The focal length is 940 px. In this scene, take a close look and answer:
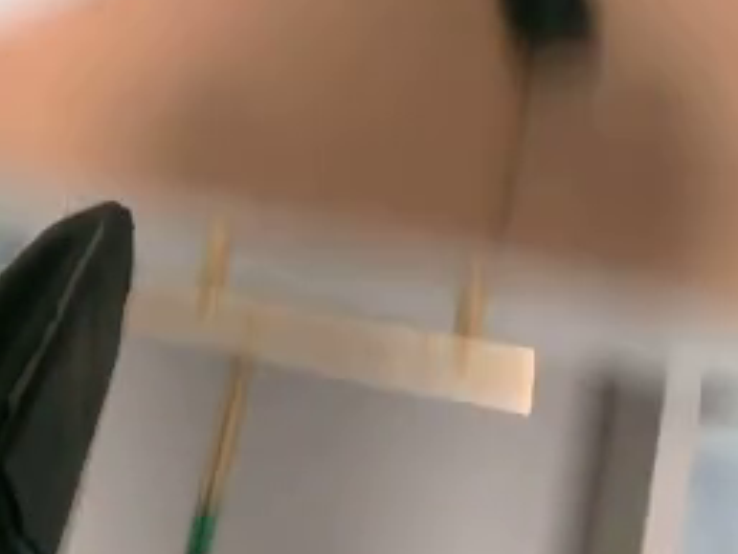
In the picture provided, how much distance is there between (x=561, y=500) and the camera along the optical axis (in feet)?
1.98

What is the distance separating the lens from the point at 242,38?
238mm

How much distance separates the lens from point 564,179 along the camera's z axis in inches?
8.97

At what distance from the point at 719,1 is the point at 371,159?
101 mm

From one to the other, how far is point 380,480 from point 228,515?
10.0 cm

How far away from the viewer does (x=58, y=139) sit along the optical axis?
23.2 cm

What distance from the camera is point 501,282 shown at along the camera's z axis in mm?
222

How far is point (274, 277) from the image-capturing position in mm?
224

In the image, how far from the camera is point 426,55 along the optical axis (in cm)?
23.6

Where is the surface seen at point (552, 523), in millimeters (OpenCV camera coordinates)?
(117, 158, 602)

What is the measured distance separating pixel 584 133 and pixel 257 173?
0.08 metres

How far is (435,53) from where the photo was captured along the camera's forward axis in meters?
0.24

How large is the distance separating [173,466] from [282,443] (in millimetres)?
71

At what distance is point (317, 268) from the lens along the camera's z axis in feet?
0.73

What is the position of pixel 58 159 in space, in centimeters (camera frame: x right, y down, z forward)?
(-7.5, -2.9, 23.1)

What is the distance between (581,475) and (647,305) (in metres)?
0.41

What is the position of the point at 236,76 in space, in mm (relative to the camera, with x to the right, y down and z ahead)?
(-33, -50, 236)

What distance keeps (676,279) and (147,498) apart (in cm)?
46.8
